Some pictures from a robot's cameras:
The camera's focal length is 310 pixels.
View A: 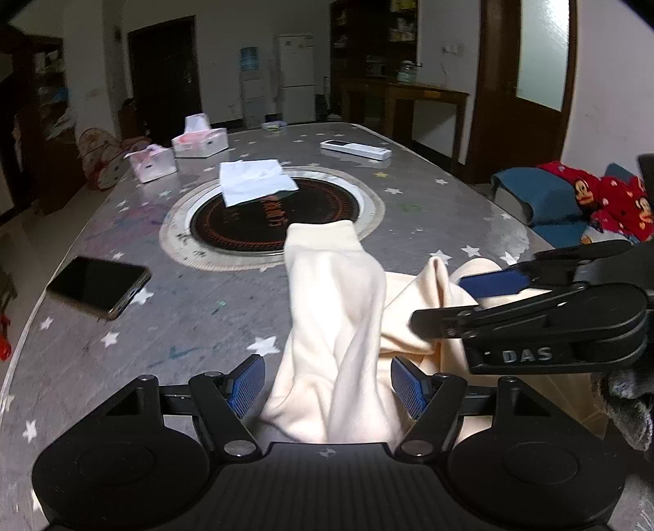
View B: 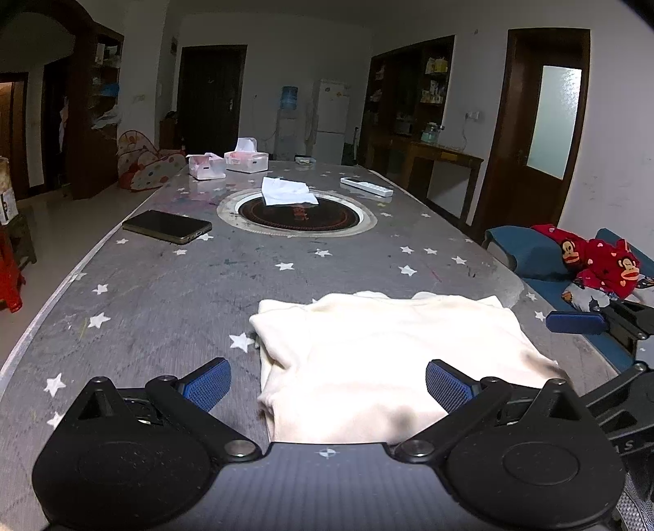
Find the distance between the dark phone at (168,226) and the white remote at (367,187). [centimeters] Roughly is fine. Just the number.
53
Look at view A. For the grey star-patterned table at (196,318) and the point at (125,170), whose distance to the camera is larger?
point at (125,170)
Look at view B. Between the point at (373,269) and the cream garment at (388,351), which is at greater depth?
point at (373,269)
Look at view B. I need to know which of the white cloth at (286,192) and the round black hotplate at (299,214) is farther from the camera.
white cloth
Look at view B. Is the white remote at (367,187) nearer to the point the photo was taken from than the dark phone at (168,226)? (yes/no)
No
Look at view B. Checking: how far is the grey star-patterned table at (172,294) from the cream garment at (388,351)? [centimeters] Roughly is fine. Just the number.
23
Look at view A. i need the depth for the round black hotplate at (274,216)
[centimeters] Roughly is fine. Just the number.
39
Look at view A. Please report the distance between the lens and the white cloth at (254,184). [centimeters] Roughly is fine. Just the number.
47
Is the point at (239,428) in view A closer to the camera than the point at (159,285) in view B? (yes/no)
Yes
